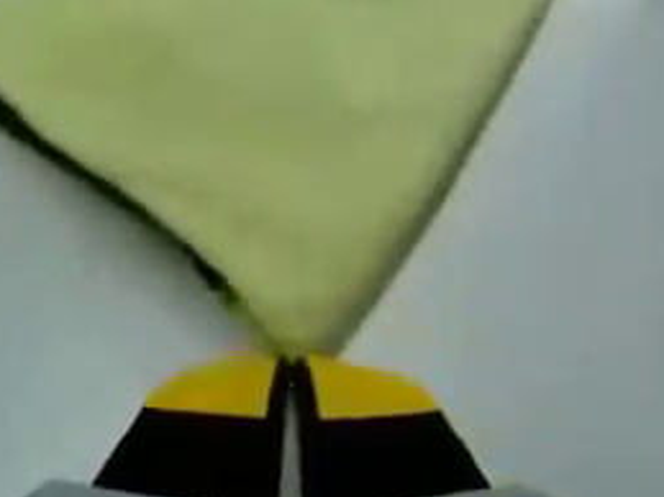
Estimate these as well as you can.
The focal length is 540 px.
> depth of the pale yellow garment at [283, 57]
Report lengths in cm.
21 cm
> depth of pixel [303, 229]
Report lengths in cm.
16 cm
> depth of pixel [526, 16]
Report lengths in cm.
25 cm
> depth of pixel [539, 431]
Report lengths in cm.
14 cm
